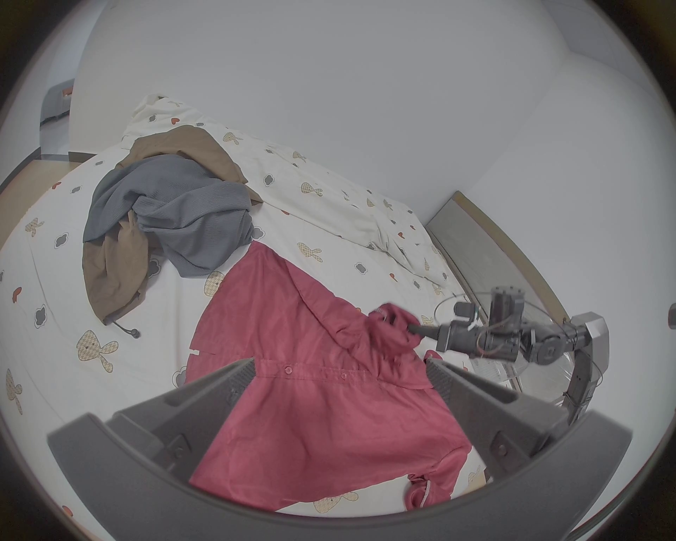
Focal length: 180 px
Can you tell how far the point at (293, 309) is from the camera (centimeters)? 34.9 centimeters
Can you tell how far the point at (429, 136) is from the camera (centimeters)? 87.8 centimeters
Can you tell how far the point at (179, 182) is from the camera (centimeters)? 23.2 centimeters
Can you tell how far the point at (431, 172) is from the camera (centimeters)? 106.9 centimeters
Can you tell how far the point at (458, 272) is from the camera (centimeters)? 109.0 centimeters
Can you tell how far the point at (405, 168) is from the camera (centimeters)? 102.8 centimeters
